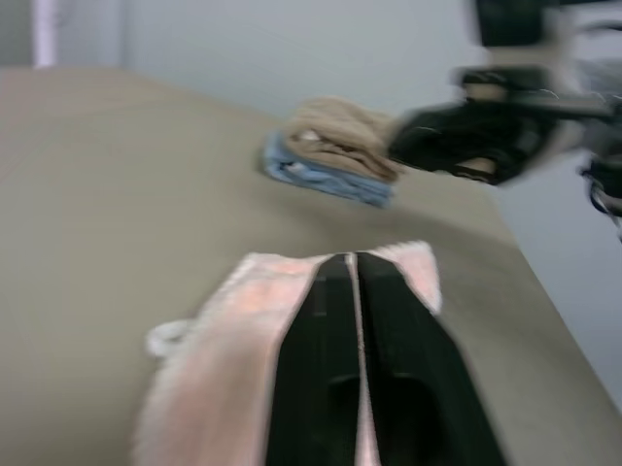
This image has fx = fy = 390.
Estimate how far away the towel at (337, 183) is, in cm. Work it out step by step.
Physical span ≈ 15.0 cm
Edges: (264, 150), (386, 206)
Span in pixels = √((386 − 264)² + (206 − 150)²) = 134 px
Distance from the camera = focal length × physical span / span in pixels = 390 × 15.0 / 134 = 43.7 cm
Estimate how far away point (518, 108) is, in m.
0.20
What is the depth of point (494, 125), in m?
0.21
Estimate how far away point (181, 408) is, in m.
0.16
